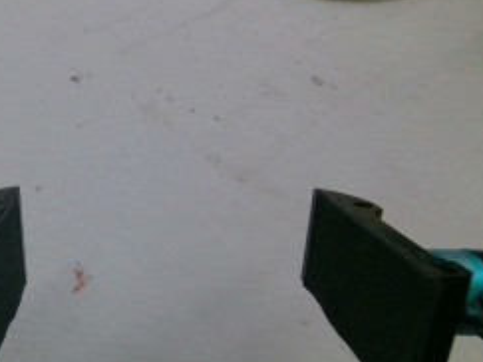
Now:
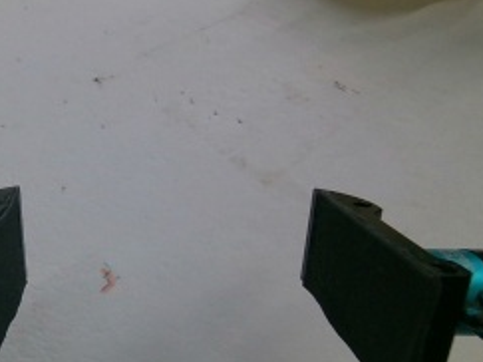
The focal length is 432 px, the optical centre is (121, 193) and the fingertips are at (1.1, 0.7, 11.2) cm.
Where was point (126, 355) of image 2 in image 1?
[96, 355]
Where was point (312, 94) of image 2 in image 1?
[290, 90]
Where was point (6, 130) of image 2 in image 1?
out of view
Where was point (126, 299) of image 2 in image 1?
[97, 299]
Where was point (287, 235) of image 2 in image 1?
[260, 233]
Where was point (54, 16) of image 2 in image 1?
[34, 14]
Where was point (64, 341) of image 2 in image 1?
[34, 342]
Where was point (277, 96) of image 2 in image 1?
[254, 92]
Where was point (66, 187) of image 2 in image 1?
[41, 188]
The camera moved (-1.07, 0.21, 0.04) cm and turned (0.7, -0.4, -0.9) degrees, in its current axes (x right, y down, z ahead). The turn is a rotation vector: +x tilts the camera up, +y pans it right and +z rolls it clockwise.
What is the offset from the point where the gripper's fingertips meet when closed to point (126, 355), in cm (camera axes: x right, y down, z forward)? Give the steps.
Match in image 1: (96, 355)
Lens distortion: small
Corrected for the turn = (96, 355) rotated by (-0.7, 0.4, 0.9) degrees = (96, 361)
Shift in x = 96 − 126 = -30 px
Pixels from centre = 96 − 121 = -25 px
Depth = (focal length × move right − pixels from centre × move ahead) ÷ shift = (432 × (-1.07) − (-25) × 0.04) ÷ (-30) = (-462.24 − (-1)) ÷ (-30) = -461.24 ÷ (-30) = 15.4 cm
Right of the camera = (x − centre x) × depth ÷ focal length = (126 − 121) × 15.4 ÷ 432 = 0.2 cm
Down from the camera = (y − centre y) × depth ÷ focal length = (355 − 193) × 15.4 ÷ 432 = 5.8 cm
From the fingertips = (right, down, depth) − fingertips = (0.2, 5.8, 15.4) − (1.1, 0.7, 11.2) = (-0.9, 5.1, 4.2) cm
Is that point where the fingertips would close? no
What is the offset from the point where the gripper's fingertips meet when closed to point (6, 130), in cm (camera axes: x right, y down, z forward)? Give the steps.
Match in image 1: out of view, so can't triangulate
Estimated depth ≈ 23.4 cm
Right of the camera = (x − centre x) × depth ÷ focal length = (6 − 121) × 23.4 ÷ 432 = -6.2 cm
Down from the camera = (y − centre y) × depth ÷ focal length = (130 − 193) × 23.4 ÷ 432 = -3.4 cm
From the fingertips = (right, down, depth) − fingertips = (-6.2, -3.4, 23.4) − (1.1, 0.7, 11.2) = (-7.3, -4.1, 12.2) cm
Is that point where the fingertips would close? no
